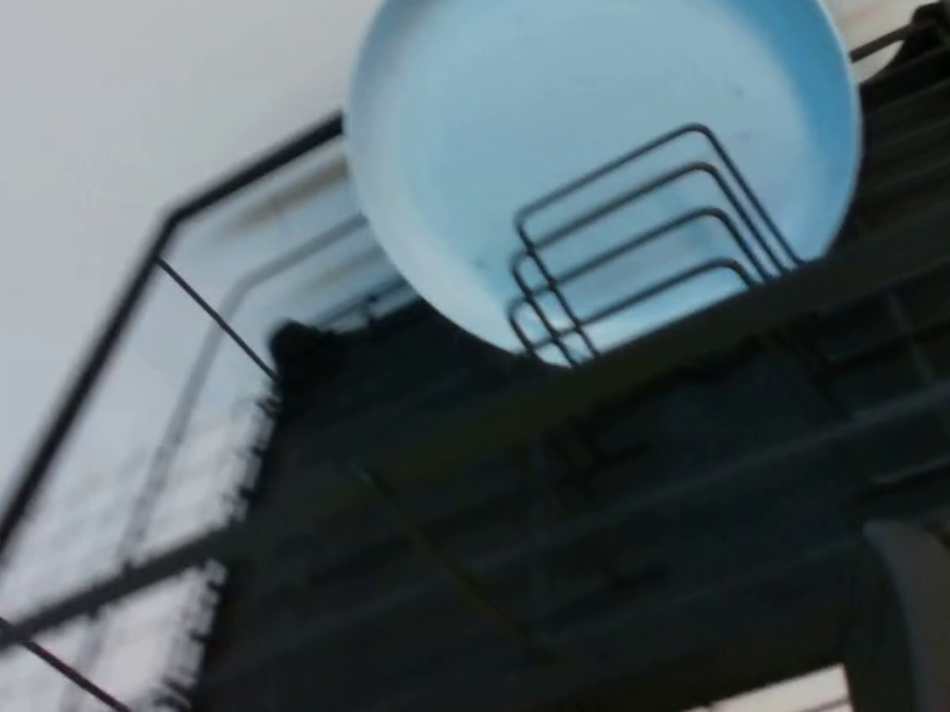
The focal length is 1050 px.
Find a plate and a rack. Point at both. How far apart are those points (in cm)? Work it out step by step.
Plate: at (576, 20), depth ≈ 41.7 cm
Rack: at (537, 511), depth ≈ 40.1 cm
Offset across the image ≈ 19.2 cm
Depth offset = 41.7 - 40.1 = 1.6 cm
Straight-line distance = sqrt(offset across the image^2 + depth offset^2) = sqrt(19.2^2 + 1.6^2) = 19.3 cm
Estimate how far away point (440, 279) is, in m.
0.457
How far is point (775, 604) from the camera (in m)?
0.307
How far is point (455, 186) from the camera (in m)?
0.451
